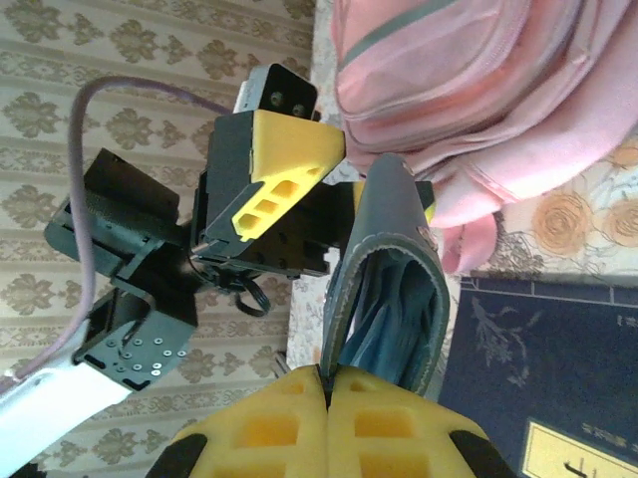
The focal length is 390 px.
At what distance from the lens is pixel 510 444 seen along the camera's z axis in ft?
0.788

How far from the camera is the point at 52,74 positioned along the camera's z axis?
1.953 feet

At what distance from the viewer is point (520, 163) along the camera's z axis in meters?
0.230

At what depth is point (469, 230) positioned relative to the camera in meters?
0.307

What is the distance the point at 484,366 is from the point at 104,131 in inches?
25.55

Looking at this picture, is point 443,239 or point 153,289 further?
point 443,239

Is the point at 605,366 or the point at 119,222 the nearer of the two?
the point at 605,366

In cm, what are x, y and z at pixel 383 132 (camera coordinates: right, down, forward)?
(5.4, -9.3, 34.1)

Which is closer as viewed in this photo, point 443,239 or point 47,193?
point 443,239

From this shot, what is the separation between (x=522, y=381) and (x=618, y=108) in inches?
6.61

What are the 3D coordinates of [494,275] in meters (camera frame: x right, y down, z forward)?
(0.133, 0.028, 0.298)

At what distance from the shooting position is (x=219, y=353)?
0.752 meters

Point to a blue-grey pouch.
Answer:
(384,289)

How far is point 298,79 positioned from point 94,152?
0.520 meters

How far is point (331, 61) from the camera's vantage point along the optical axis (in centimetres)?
60.7

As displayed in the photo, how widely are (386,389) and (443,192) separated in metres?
0.213

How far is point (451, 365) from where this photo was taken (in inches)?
11.90

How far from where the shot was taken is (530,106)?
219mm
